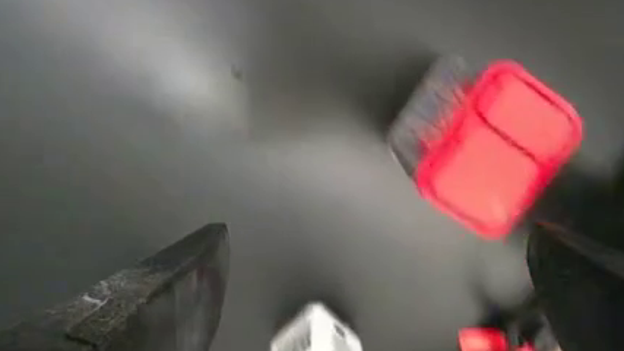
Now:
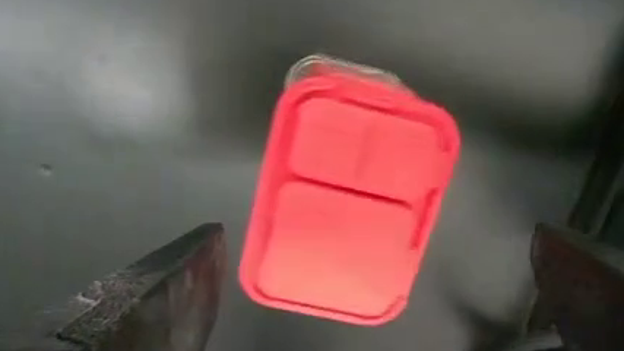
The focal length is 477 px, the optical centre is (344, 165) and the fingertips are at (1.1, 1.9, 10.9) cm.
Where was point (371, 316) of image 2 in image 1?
[488, 228]
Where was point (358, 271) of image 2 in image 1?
[495, 192]
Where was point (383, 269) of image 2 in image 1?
[511, 197]
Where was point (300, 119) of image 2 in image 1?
[502, 88]
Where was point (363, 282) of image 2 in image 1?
[500, 202]
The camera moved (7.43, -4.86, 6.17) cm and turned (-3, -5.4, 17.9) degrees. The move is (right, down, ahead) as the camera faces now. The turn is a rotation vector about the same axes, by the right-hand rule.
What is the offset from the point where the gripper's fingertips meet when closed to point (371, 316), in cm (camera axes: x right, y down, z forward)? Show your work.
Match in image 1: (488, 228)
Lens distortion: small
Corrected for the turn = (488, 228) rotated by (3, 5.4, -17.9) degrees = (546, 149)
Shift in x = 546 - 371 = 175 px
Pixels from centre = 546 - 344 = 202 px
Depth = (focal length * move right - pixels from centre * move ahead) / shift = (477 * 7.43 - 202 * 6.17) / 175 = (3544.11 - 1246.34) / 175 = 2297.77 / 175 = 13.1 cm
Right of the camera = (x - centre x) * depth / focal length = (371 - 344) * 13.1 / 477 = 0.7 cm
Down from the camera = (y - centre y) * depth / focal length = (316 - 165) * 13.1 / 477 = 4.1 cm
From the fingertips = (right, down, depth) - fingertips = (0.7, 4.1, 13.1) - (1.1, 1.9, 10.9) = (-0.4, 2.2, 2.2) cm
Between the fingers? no
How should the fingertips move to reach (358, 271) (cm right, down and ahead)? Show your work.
Match in image 1: (495, 192)
Lens distortion: small
Corrected for the turn = (495, 192) rotated by (3, 5.4, -17.9) degrees = (543, 111)
Shift in x = 543 - 358 = 185 px
Pixels from centre = 543 - 344 = 199 px
Depth = (focal length * move right - pixels from centre * move ahead) / shift = (477 * 7.43 - 199 * 6.17) / 185 = (3544.11 - 1227.83) / 185 = 2316.28 / 185 = 12.5 cm
Right of the camera = (x - centre x) * depth / focal length = (358 - 344) * 12.5 / 477 = 0.4 cm
Down from the camera = (y - centre y) * depth / focal length = (271 - 165) * 12.5 / 477 = 2.8 cm
From the fingertips = (right, down, depth) - fingertips = (0.4, 2.8, 12.5) - (1.1, 1.9, 10.9) = (-0.7, 0.9, 1.6) cm
Between the fingers? maybe
